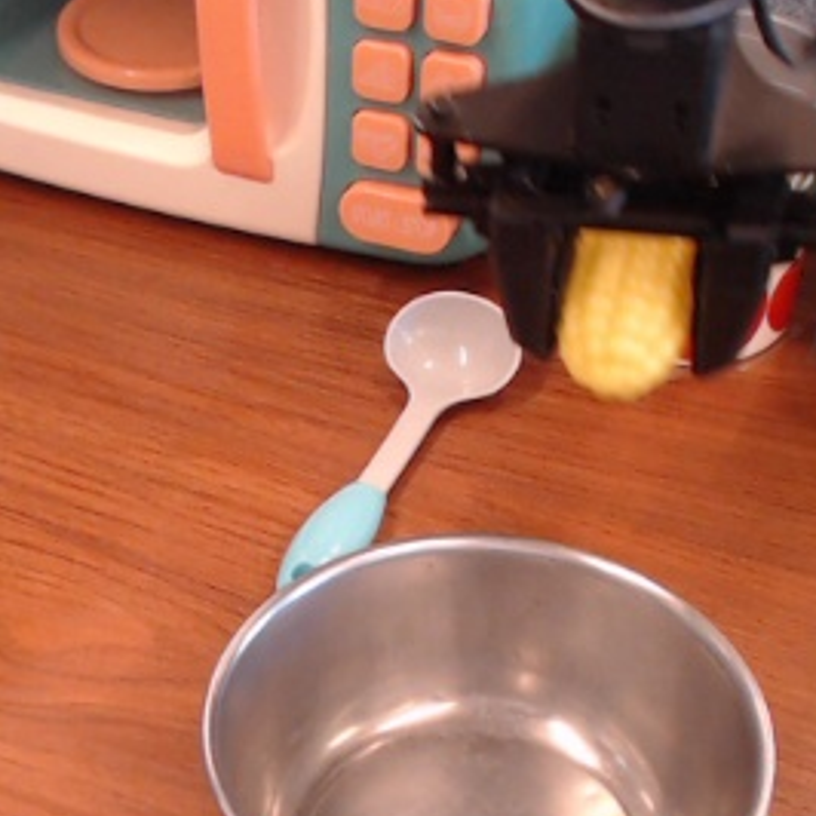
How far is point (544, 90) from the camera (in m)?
0.42
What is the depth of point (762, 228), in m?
0.41
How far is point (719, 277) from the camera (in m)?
0.42
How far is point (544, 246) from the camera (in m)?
0.43
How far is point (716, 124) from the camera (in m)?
0.41
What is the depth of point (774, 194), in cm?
40.9
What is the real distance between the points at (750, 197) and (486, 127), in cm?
6.0
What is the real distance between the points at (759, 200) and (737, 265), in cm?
1.5
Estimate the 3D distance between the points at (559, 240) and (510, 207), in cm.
3.2
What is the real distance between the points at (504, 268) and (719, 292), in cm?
4.9
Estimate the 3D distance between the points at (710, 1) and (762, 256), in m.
0.07
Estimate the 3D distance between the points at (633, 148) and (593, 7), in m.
0.04
